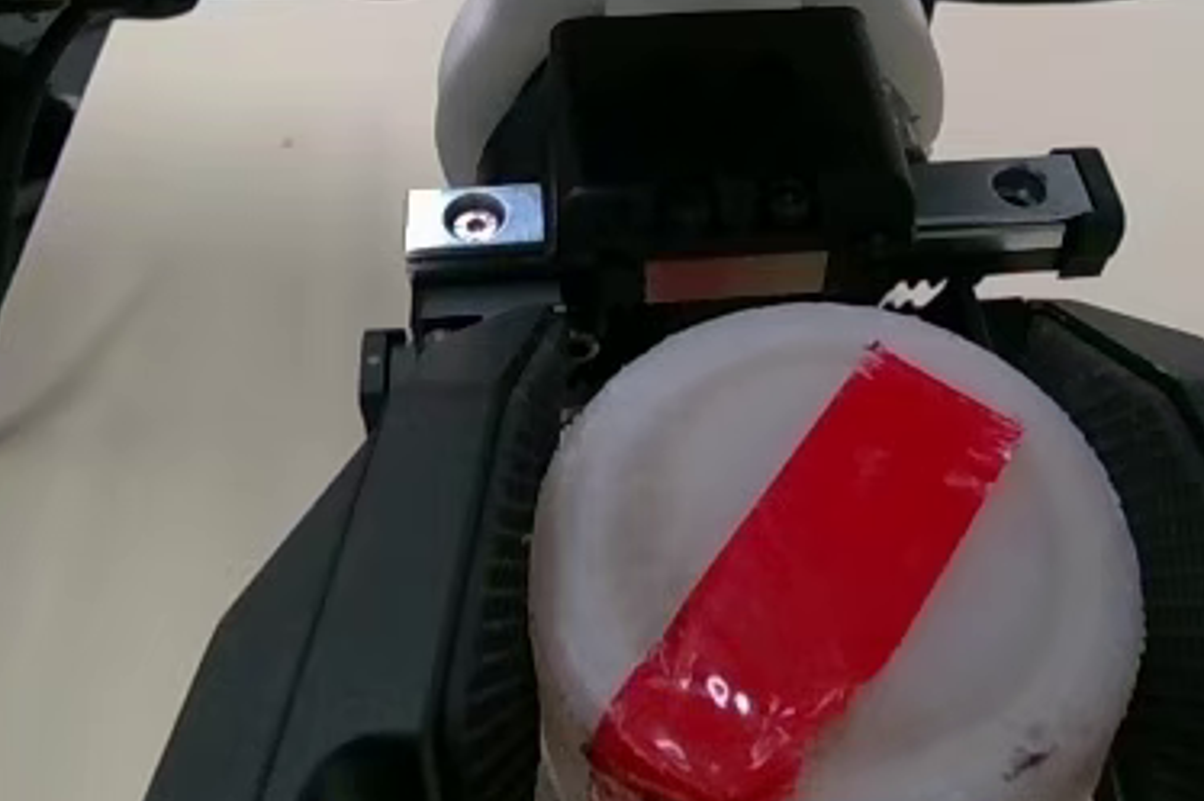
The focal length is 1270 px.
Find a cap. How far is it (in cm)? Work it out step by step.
Location: (835, 661)
Edge pixels: (536, 643), (1141, 643)
Span in pixels = 1141 − 536 = 605 px
Actual span ≈ 3.5 cm
Depth = focal length × actual span ÷ span in pixels = 1270 × 3.5 ÷ 605 = 7.3 cm
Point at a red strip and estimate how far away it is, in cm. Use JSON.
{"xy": [806, 593], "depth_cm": 7.0}
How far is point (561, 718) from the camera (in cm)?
7.1
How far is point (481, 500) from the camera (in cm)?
7.2
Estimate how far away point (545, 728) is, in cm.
7.4
